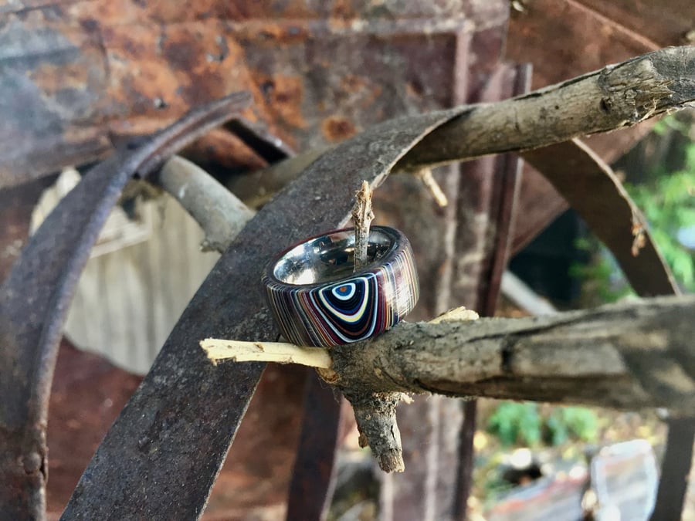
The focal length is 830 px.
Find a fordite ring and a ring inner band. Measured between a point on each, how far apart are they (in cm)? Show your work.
Fordite ring: pixel (341, 291), depth ≈ 12.0 cm
Ring inner band: pixel (328, 258), depth ≈ 13.9 cm
Gap across the image ≈ 0.5 cm
Depth gap = 13.9 − 12.0 = 1.9 cm
Distance = √(gap across the image² + depth gap²) = √(0.5² + 1.9²) = 2.0 cm
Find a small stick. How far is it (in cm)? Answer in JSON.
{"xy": [265, 352], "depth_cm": 12.5}
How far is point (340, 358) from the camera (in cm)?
12.9
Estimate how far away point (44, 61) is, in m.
0.20
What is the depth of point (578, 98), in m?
0.15
